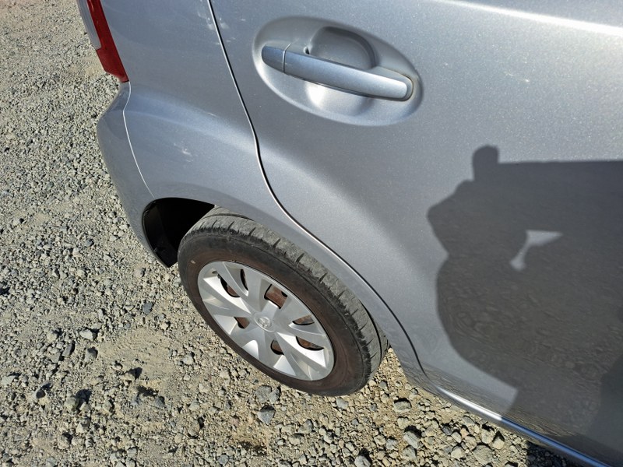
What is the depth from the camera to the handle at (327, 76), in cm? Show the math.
Edges: (260, 54), (412, 92)
Actual span parallel to the image plane ≈ 20.0 cm
Span in pixels = √((412 − 260)² + (92 − 54)²) = 157 px
Focal length ≈ 430 px
Distance = focal length × actual span ÷ span in pixels = 430 × 20.0 ÷ 157 = 54.8 cm
